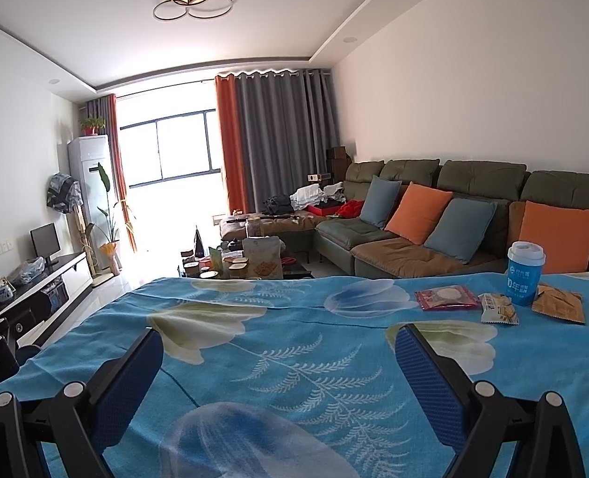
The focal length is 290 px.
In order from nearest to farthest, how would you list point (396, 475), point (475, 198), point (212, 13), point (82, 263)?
point (396, 475)
point (475, 198)
point (212, 13)
point (82, 263)

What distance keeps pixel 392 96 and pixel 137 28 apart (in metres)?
2.509

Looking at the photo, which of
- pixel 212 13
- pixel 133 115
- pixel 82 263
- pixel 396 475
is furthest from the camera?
pixel 133 115

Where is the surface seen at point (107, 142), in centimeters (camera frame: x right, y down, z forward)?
(-243.8, -130.9, 306.3)

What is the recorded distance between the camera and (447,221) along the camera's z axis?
4.947 ft

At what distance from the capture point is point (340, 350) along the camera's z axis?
282mm

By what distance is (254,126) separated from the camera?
142.62 inches

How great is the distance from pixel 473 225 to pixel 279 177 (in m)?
2.877

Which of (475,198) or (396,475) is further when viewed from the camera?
(475,198)

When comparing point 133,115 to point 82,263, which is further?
point 133,115

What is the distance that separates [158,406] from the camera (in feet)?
0.664

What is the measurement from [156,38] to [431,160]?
2782mm

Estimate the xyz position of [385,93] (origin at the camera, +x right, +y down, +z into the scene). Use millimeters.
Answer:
(964, -1512, 2616)

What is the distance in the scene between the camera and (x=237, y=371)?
25.8 centimetres

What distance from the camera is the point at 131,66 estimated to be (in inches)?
98.05

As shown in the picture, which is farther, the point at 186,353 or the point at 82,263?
the point at 82,263

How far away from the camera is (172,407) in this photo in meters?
0.205

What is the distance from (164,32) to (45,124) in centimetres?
170.9

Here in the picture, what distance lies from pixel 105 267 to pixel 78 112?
227.9cm

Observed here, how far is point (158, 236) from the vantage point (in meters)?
3.790

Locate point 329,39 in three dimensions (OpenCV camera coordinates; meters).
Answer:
(0.431, -2.266, 2.667)

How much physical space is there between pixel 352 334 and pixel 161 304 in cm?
29.5

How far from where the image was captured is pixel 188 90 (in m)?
3.497
